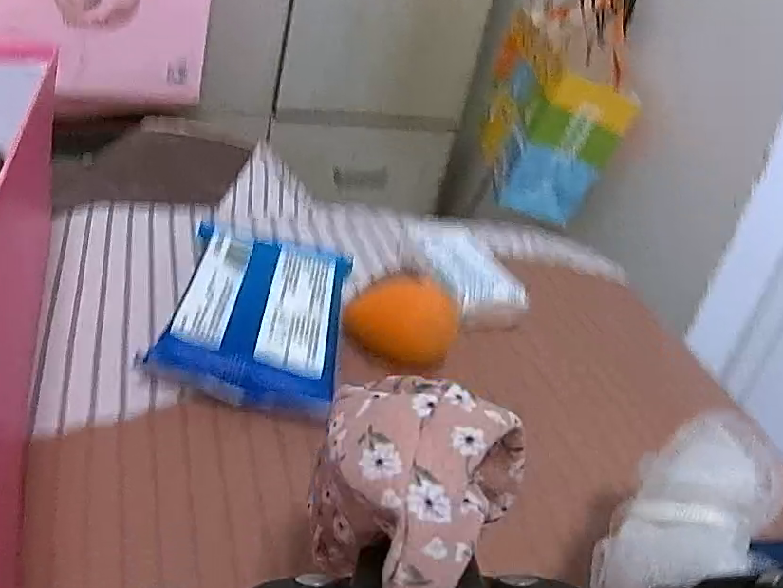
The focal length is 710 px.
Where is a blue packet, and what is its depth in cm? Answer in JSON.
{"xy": [251, 333], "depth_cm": 30.2}
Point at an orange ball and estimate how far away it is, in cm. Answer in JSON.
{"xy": [403, 316], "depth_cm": 32.5}
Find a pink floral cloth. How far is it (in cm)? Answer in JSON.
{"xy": [419, 462], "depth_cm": 11.9}
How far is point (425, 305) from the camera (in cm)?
32.7
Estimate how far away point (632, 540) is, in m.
0.222
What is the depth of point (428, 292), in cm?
33.0
